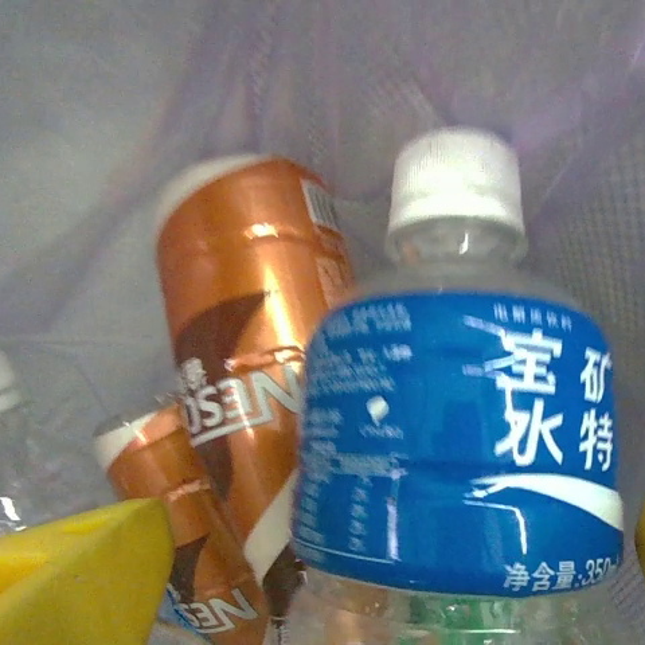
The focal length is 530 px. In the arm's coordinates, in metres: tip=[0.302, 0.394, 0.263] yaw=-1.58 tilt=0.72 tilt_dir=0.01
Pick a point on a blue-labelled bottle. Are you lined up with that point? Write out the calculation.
Blue-labelled bottle: at (465, 430)
Spot straight below the gripper: (405, 521)
Gap right in the picture ≈ 0.010 m
Gap up in the picture ≈ 0.014 m
Picture right, in the arm's axes = (cos(yaw), sin(yaw)) = (cos(-1.58), sin(-1.58)) = (-0.009, -1.000)
Picture up, in the arm's axes = (-sin(yaw), cos(yaw)) = (1.000, -0.009)
Move = gap right × picture right + gap up × picture up = 0.010 × (-0.009, -1.000) + 0.014 × (1.000, -0.009) = (0.014, -0.010) m
New position = tip + move = (0.302, 0.394) + (0.014, -0.010) = (0.316, 0.384) m
Distance to move = √(0.014² + (-0.010)²) = 0.017 m
Lined up (within 0.02 m)? 0.017 < 0.02, so yes
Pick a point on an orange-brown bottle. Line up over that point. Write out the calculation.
Orange-brown bottle: at (243, 337)
Spot straight below the gripper: (405, 521)
Gap right in the picture ≈ -0.038 m
Gap up in the picture ≈ 0.041 m
Picture right, in the arm's axes = (cos(yaw), sin(yaw)) = (cos(-1.58), sin(-1.58)) = (-0.009, -1.000)
Picture up, in the arm's axes = (-sin(yaw), cos(yaw)) = (1.000, -0.009)
Move = gap right × picture right + gap up × picture up = -0.038 × (-0.009, -1.000) + 0.041 × (1.000, -0.009) = (0.041, 0.038) m
New position = tip + move = (0.302, 0.394) + (0.041, 0.038) = (0.343, 0.432) m
Distance to move = √(0.041² + 0.038²) = 0.056 m
Lined up before the move (within 0.02 m)? 0.056 ≥ 0.02, so no
